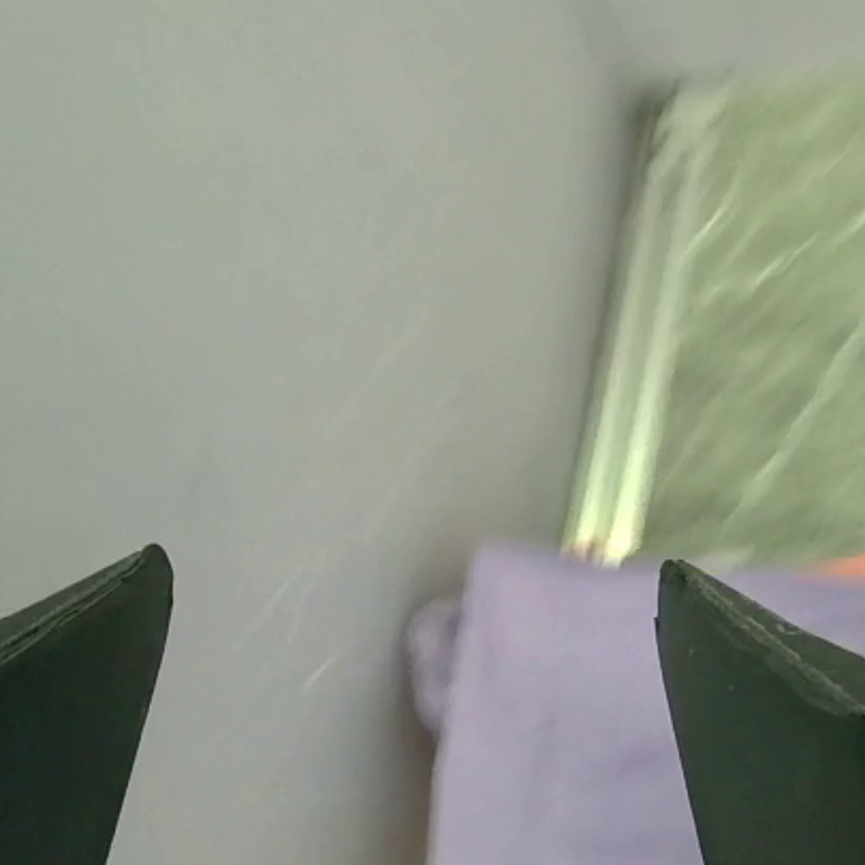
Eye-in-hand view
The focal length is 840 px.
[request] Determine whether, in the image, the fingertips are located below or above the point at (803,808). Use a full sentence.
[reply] In the image, the fingertips are above the point at (803,808).
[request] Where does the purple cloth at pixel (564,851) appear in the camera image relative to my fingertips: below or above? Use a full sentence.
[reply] In the camera image, the purple cloth at pixel (564,851) is below the fingertips.
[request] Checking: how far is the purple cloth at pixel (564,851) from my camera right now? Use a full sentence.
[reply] Measured from the camera, the purple cloth at pixel (564,851) is 30.8 centimeters away.
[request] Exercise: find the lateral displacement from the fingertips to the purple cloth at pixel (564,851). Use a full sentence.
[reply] With respect to the gripper tips, the lateral displacement of the purple cloth at pixel (564,851) is 5.0 centimeters right.
